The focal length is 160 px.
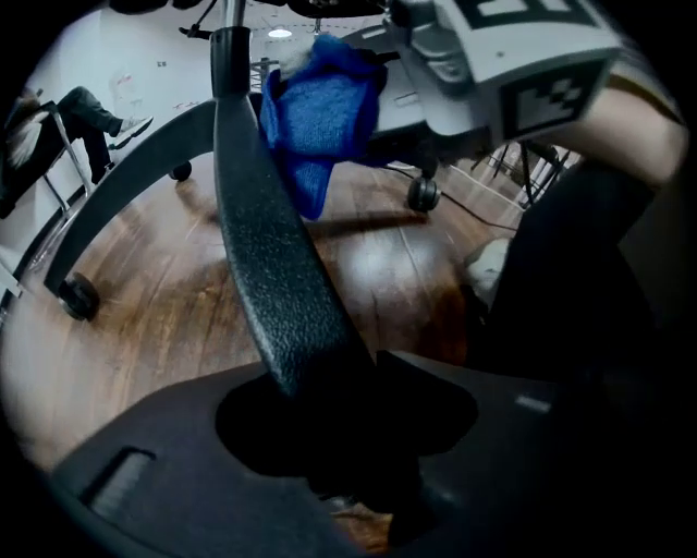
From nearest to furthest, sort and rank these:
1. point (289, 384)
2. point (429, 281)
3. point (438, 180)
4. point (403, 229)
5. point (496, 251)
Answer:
point (289, 384) → point (496, 251) → point (429, 281) → point (403, 229) → point (438, 180)

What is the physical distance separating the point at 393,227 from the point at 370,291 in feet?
0.43

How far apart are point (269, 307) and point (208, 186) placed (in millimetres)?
392

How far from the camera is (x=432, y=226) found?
278 millimetres

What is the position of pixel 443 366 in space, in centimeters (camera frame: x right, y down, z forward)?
(5.8, 5.5, 8.0)

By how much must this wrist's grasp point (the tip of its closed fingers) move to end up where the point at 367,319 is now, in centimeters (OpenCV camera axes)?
(1.4, -0.9, 4.5)

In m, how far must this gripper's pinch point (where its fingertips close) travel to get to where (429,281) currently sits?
0.14

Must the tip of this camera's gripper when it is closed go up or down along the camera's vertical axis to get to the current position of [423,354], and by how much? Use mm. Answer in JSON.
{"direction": "down", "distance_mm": 24}

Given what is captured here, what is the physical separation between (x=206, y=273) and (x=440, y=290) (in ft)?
0.93

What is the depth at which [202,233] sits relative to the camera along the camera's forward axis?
19.2 centimetres

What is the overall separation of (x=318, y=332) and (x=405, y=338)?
10.6 cm

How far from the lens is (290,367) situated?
6.8 cm

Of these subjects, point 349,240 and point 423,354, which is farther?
point 349,240

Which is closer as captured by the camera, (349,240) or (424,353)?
(424,353)

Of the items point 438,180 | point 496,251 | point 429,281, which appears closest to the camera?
point 496,251

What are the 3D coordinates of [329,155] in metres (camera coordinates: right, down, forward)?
(-0.007, -0.057, 0.069)

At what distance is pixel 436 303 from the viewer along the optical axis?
17.7 centimetres

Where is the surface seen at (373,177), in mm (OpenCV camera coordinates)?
(71, -244, 375)

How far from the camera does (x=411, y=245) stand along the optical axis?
0.23 metres

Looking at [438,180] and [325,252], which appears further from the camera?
[438,180]

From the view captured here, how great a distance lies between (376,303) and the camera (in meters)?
0.17

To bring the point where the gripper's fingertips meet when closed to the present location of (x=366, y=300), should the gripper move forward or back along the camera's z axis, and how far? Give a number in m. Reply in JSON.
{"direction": "forward", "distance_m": 0.058}

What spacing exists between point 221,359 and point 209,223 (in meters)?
0.20

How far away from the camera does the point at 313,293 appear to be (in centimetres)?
8.2

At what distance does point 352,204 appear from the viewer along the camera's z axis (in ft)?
0.90

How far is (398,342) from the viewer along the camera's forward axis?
0.473 feet
